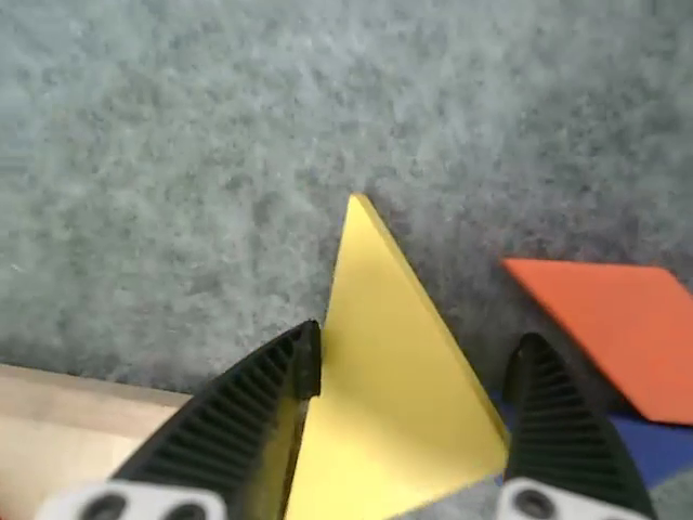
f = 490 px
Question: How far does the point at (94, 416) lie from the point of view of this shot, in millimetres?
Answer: about 136 millimetres

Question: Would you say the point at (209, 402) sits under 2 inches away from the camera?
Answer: no

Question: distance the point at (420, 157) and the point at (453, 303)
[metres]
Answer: about 0.038 metres

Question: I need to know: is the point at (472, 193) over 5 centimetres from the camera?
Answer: yes

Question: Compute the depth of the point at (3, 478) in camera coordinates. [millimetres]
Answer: about 140 millimetres

